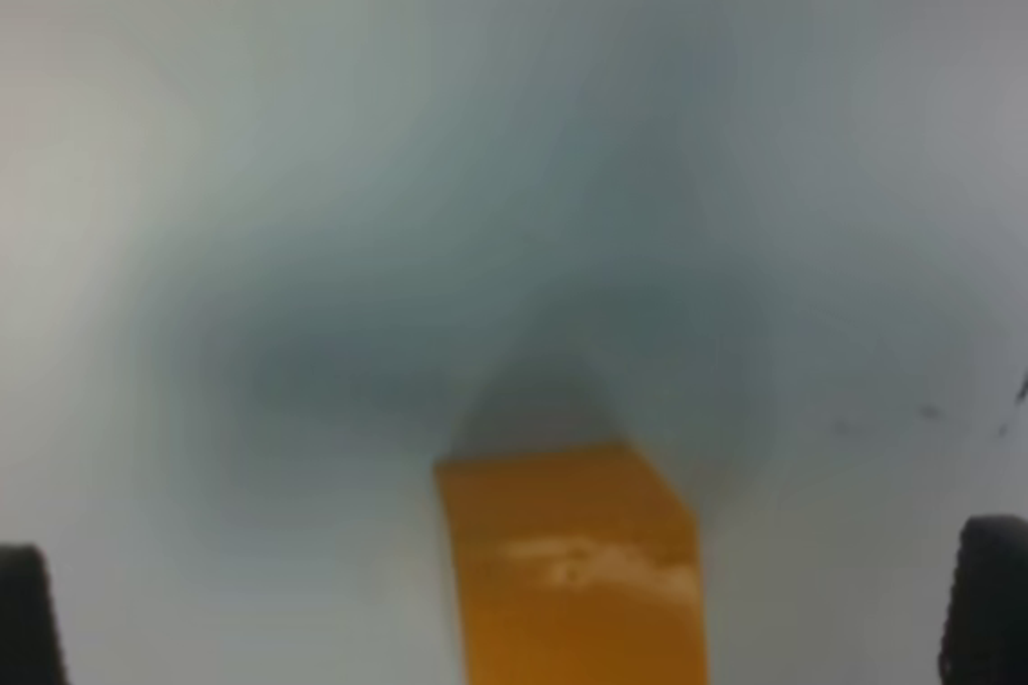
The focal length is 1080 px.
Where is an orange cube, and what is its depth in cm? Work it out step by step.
Position in the image: (578, 584)
Opposite edges: (460, 610), (701, 585)
Apparent size = sqrt((701 - 460)^2 + (610 - 585)^2) = 242 px
Actual size ≈ 3.9 cm
Distance from the camera = focal length * actual size / apparent size = 1080 * 3.9 / 242 = 17.4 cm
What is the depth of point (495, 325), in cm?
20.6
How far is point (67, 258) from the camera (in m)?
0.196
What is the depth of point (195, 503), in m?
0.204
